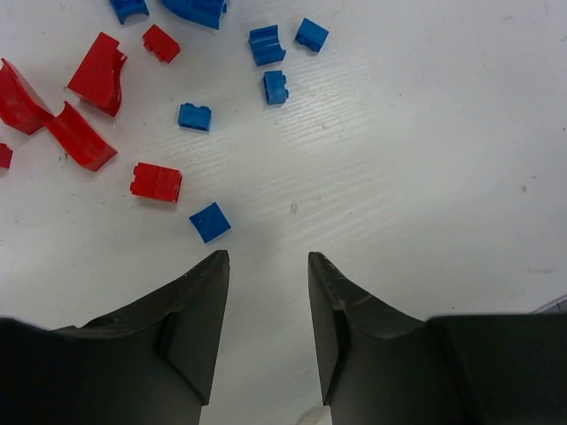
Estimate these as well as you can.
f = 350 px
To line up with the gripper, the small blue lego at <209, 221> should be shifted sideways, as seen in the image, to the right.
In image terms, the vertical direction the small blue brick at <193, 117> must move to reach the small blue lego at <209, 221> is down.
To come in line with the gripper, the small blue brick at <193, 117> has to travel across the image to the right.
